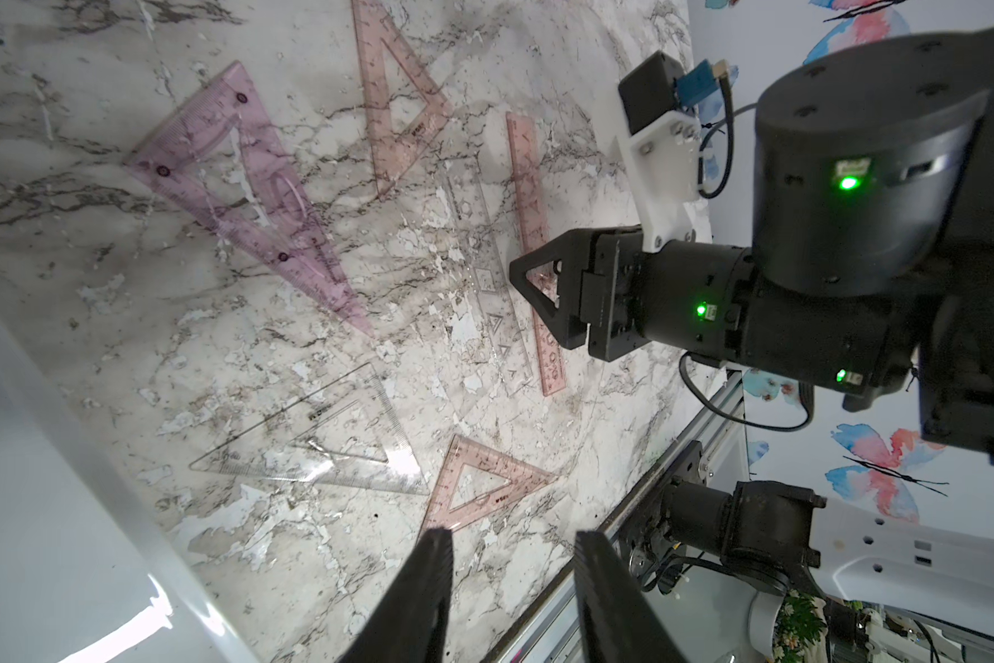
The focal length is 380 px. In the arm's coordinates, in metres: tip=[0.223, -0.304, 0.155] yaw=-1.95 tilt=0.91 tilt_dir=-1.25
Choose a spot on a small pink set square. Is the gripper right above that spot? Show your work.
Small pink set square: at (483, 486)
Spot straight below the gripper: (323, 452)
Gap right in the picture ≈ 0.108 m
Gap up in the picture ≈ -0.040 m
Picture right, in the arm's axes = (cos(yaw), sin(yaw)) = (cos(-1.95), sin(-1.95)) = (-0.370, -0.929)
Picture up, in the arm's axes = (-sin(yaw), cos(yaw)) = (0.929, -0.370)
Move = gap right × picture right + gap up × picture up = 0.108 × (-0.370, -0.929) + (-0.040) × (0.929, -0.370) = (-0.077, -0.086) m
New position = tip + move = (0.223, -0.304) + (-0.077, -0.086) = (0.146, -0.390) m
Distance to move = √((-0.077)² + (-0.086)²) = 0.115 m
Lined up (within 0.02 m)? 0.115 ≥ 0.02, so no
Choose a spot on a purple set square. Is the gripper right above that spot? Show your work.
Purple set square: at (243, 190)
Spot straight below the gripper: (323, 452)
Gap right in the picture ≈ -0.039 m
Gap up in the picture ≈ 0.118 m
Picture right, in the arm's axes = (cos(yaw), sin(yaw)) = (cos(-1.95), sin(-1.95)) = (-0.370, -0.929)
Picture up, in the arm's axes = (-sin(yaw), cos(yaw)) = (0.929, -0.370)
Move = gap right × picture right + gap up × picture up = -0.039 × (-0.370, -0.929) + 0.118 × (0.929, -0.370) = (0.124, -0.007) m
New position = tip + move = (0.223, -0.304) + (0.124, -0.007) = (0.347, -0.311) m
Distance to move = √(0.124² + (-0.007)²) = 0.124 m
Lined up (within 0.02 m)? 0.124 ≥ 0.02, so no
